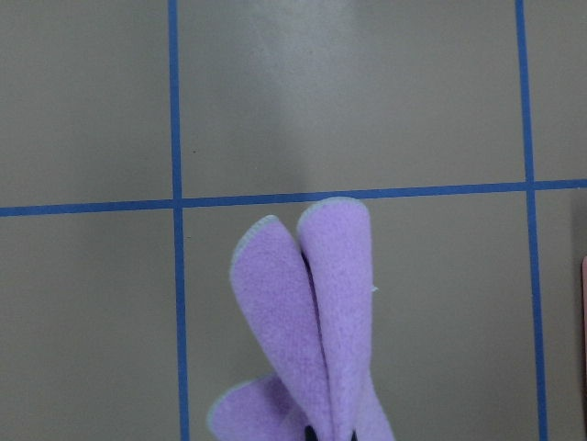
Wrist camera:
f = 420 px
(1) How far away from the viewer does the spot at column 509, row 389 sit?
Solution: Around 479 millimeters.
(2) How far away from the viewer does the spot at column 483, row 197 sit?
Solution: Around 483 millimeters.
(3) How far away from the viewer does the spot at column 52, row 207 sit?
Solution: Around 473 millimeters.
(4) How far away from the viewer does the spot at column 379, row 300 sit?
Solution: Around 479 millimeters.
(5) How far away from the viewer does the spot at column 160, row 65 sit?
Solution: Around 479 millimeters.
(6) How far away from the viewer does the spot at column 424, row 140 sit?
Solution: Around 483 millimeters.
